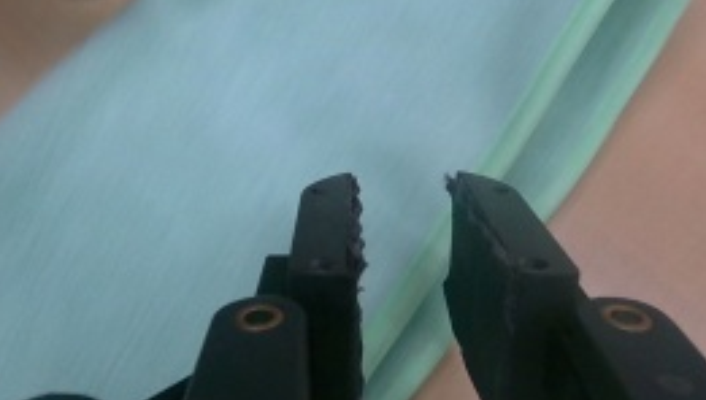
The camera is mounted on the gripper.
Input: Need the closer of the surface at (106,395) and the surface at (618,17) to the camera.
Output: surface at (106,395)
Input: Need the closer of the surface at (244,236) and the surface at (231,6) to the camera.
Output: surface at (244,236)
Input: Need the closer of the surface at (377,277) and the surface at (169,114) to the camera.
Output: surface at (377,277)
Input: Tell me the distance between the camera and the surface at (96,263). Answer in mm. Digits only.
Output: 147
